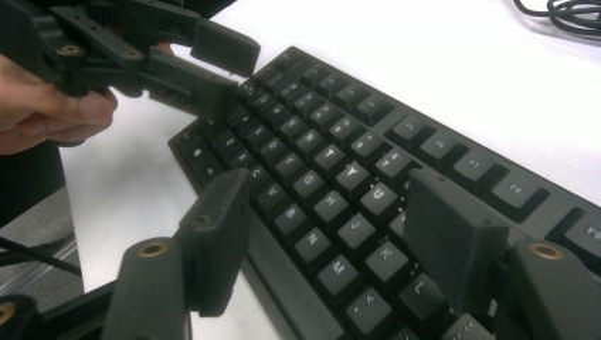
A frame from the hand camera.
Input: Which is closer: the point at column 571, row 160, the point at column 360, row 310?
1) the point at column 360, row 310
2) the point at column 571, row 160
Output: 1
Input: Give me the depth of the point at column 533, row 98.
1) 17.7 cm
2) 34.8 cm
Output: 1
Input: How far does the point at column 298, row 46 sit from the point at column 571, row 160?
1) 22.2 cm
2) 11.5 cm
Output: 1
